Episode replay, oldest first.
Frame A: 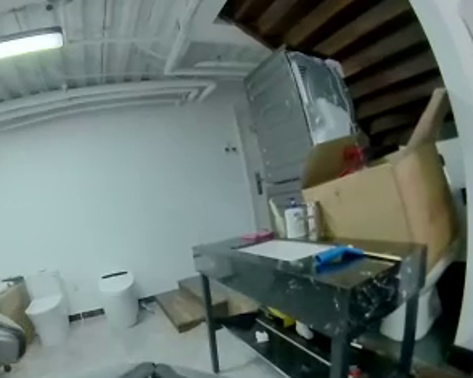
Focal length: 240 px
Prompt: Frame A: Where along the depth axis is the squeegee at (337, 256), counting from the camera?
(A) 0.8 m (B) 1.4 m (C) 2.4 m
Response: (A)

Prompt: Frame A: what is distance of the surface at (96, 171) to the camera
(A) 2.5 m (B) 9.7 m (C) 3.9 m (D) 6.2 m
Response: (A)

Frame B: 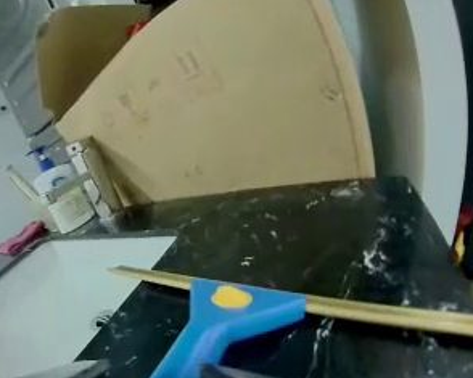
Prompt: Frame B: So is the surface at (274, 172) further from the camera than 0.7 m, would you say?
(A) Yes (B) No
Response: (B)

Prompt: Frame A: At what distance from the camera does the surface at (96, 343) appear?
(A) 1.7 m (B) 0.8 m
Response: (A)

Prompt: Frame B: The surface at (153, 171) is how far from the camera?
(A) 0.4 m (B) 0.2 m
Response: (A)

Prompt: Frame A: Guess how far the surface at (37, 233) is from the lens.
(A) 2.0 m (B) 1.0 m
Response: (A)

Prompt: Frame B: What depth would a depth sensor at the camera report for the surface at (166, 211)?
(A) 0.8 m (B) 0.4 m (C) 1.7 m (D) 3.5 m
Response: (B)

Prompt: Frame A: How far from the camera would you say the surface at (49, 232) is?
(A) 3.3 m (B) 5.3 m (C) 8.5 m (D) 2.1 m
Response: (D)

